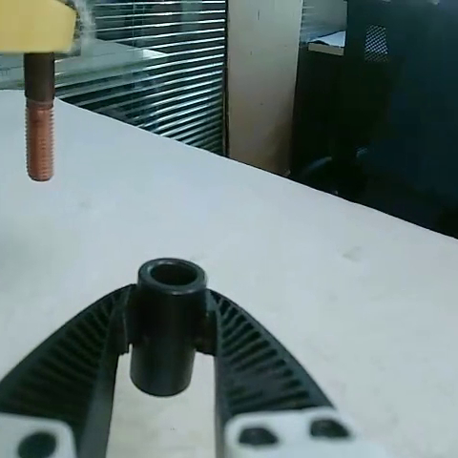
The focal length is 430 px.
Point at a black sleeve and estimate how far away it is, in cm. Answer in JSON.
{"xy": [169, 325], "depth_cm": 12.0}
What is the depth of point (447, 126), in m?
0.593
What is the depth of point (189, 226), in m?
0.405
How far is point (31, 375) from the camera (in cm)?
9.0
